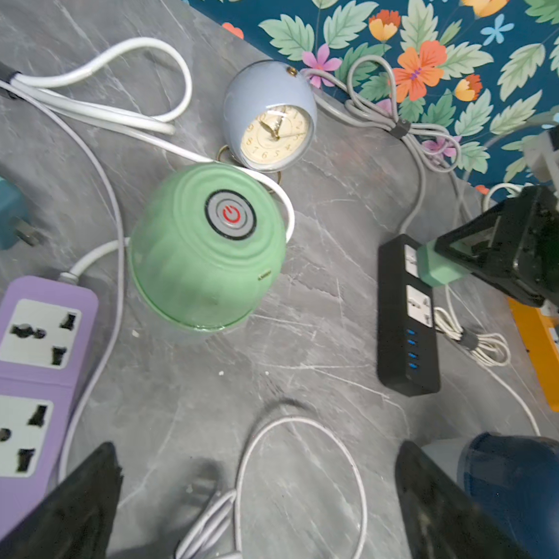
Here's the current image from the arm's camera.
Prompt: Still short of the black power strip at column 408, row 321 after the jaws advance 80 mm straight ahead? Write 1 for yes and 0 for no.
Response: 1

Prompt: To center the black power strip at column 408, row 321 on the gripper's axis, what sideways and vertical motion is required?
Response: right 13.9 cm / down 9.5 cm

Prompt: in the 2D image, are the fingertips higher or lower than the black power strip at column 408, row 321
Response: lower

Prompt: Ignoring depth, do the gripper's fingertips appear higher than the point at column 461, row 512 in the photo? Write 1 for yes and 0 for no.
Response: 1

